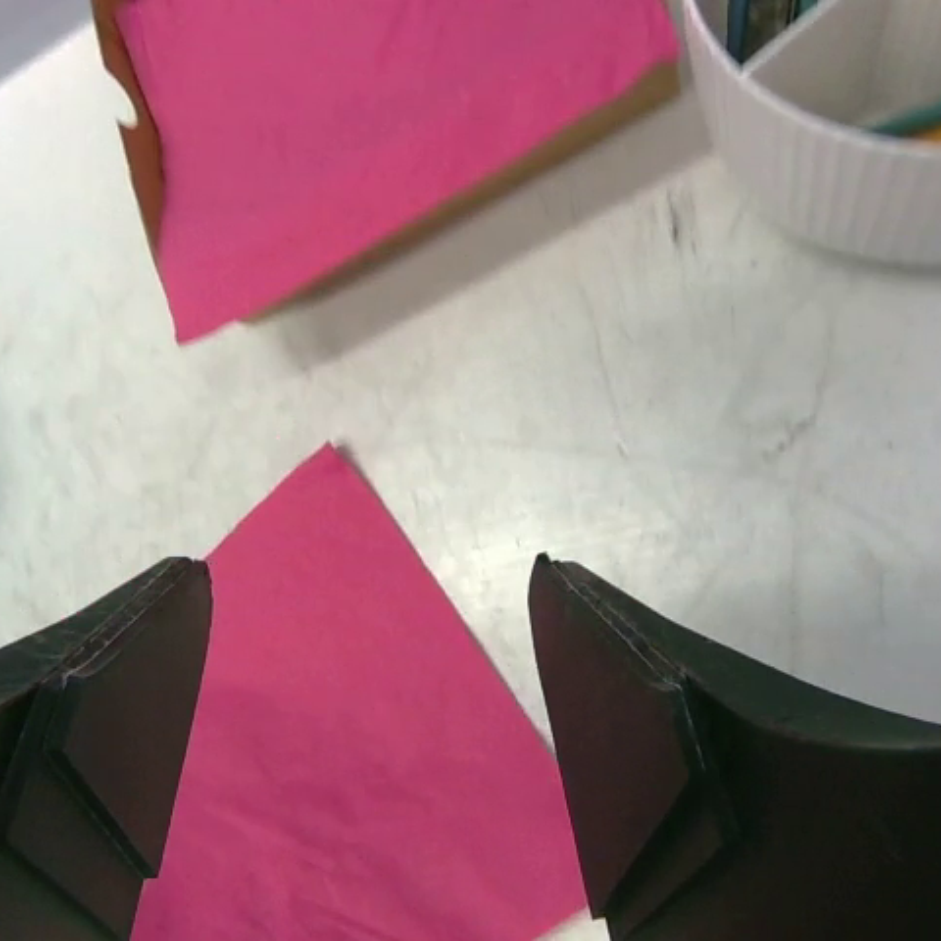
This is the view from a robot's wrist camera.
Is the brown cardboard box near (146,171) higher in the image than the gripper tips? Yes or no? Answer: Yes.
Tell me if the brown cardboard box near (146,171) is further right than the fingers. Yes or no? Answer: no
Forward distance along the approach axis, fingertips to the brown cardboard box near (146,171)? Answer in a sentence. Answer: The along-axis distance from the fingertips to the brown cardboard box near (146,171) works out to 0.233m.
